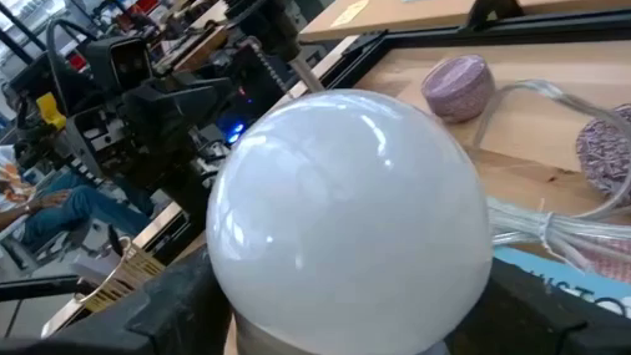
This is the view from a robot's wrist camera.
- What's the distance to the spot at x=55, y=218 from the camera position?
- 2162 mm
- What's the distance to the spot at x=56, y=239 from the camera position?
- 2334 mm
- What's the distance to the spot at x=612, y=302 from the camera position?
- 201 mm
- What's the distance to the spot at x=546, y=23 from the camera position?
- 401 mm
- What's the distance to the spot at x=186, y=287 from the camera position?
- 71 mm
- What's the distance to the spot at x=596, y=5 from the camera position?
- 420 mm
